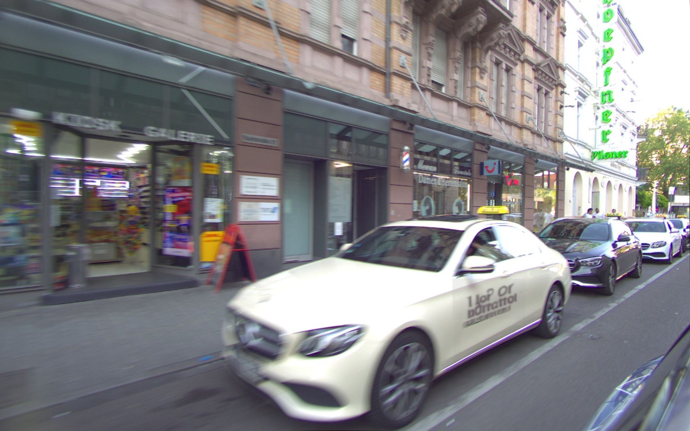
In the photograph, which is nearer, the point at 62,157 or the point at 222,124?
the point at 222,124

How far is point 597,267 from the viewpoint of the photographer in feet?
21.8

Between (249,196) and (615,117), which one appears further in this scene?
(615,117)

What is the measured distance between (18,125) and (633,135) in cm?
3849

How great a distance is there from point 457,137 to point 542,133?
785cm

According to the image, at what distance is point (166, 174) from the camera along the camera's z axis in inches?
279

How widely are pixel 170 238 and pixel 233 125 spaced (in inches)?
92.4

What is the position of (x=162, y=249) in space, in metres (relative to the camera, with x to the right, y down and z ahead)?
(-3.42, 0.70, 6.85)

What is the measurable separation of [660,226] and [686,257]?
1.24 metres

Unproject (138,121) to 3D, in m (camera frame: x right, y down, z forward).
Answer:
(-3.19, -1.36, 5.64)

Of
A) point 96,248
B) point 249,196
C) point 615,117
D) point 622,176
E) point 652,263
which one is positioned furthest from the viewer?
point 622,176

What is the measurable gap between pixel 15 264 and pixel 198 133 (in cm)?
308

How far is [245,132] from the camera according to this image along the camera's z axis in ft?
22.2

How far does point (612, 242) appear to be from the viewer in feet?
24.2

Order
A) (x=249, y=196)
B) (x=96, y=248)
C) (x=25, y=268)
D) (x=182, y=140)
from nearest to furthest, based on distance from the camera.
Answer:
(x=25, y=268)
(x=182, y=140)
(x=249, y=196)
(x=96, y=248)

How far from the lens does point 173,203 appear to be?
6.63 metres

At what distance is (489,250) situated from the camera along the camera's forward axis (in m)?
3.85

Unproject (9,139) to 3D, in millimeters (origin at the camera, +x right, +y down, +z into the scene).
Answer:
(-4374, -918, 4721)

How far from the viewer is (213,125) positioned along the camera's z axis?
6.46 metres

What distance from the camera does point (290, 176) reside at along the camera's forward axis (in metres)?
8.19

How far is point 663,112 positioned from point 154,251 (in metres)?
68.8

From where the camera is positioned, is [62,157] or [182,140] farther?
[62,157]

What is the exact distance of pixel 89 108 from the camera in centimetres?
524
